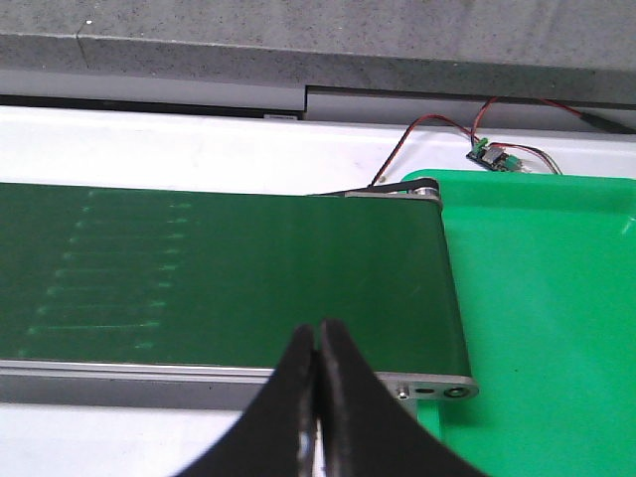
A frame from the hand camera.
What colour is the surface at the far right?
Green
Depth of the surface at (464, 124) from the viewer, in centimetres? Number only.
56.9
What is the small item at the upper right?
A small circuit board with wires
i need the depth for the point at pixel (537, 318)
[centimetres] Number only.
40.3
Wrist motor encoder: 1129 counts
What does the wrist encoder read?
The wrist encoder reads 1129 counts.
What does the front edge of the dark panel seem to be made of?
It seems to be made of metal.
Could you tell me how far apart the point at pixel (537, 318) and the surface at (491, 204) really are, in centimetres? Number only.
12.5
